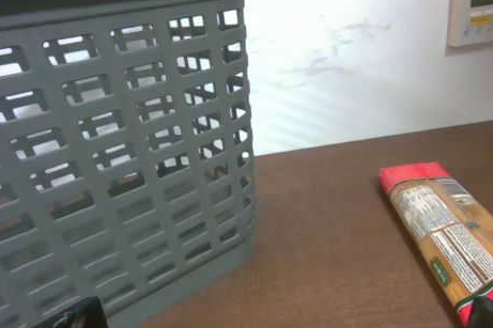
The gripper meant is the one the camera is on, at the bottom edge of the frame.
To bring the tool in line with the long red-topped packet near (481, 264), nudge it right.
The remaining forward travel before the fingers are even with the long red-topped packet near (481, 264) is 16.4 centimeters.
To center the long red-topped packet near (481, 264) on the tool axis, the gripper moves 15.9 centimeters right and 10.6 centimeters down.
